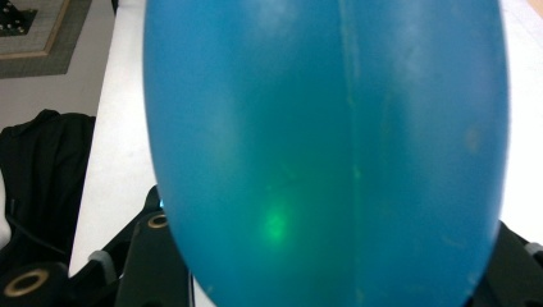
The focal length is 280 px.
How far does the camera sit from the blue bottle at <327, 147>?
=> It's roughly 5.0 centimetres from the lens.
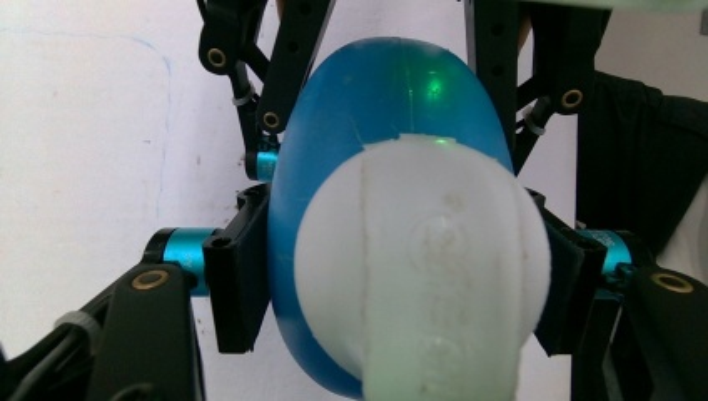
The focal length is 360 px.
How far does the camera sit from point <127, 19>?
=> It's roughly 26.4 centimetres from the lens.
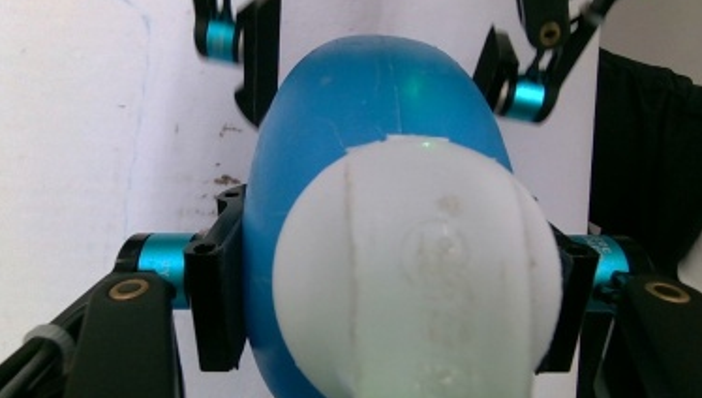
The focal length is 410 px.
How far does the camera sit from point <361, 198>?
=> It's roughly 5.9 centimetres from the lens.
